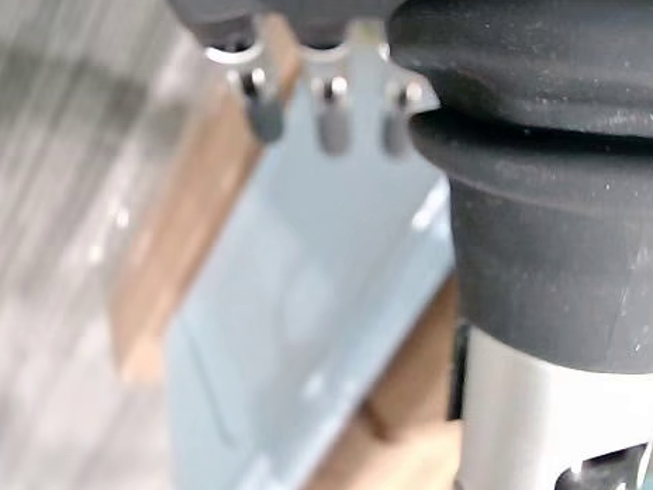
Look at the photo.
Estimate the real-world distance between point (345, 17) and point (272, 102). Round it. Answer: roughly 9 centimetres
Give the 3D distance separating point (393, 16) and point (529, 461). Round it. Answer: roughly 9 centimetres
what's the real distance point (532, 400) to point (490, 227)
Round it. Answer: roughly 4 centimetres
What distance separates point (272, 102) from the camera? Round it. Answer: roughly 17 centimetres
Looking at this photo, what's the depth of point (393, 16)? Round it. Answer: roughly 7 centimetres
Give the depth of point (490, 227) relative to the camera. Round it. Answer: roughly 8 centimetres
